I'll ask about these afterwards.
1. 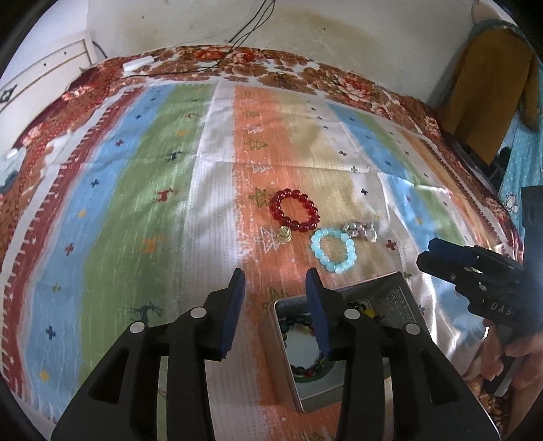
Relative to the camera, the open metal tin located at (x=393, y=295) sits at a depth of 0.190 m.
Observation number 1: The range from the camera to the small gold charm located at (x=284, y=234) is 0.270 m.
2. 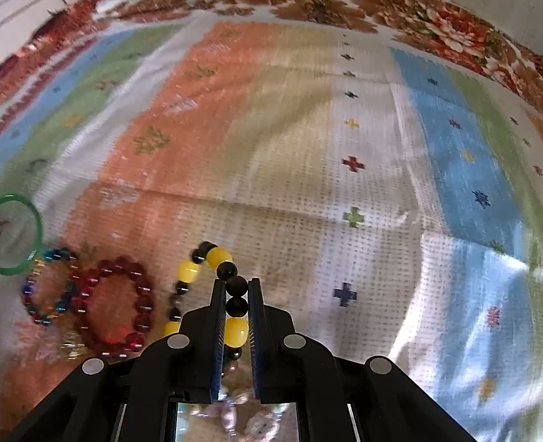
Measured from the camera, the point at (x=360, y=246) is 0.190 m away.
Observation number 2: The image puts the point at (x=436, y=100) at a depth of 0.309 m.
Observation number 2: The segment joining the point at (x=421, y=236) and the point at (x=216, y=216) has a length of 0.158 m.
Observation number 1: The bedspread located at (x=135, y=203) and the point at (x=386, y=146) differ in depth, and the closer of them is the bedspread located at (x=135, y=203).
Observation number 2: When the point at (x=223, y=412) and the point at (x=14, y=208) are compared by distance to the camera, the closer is the point at (x=223, y=412).
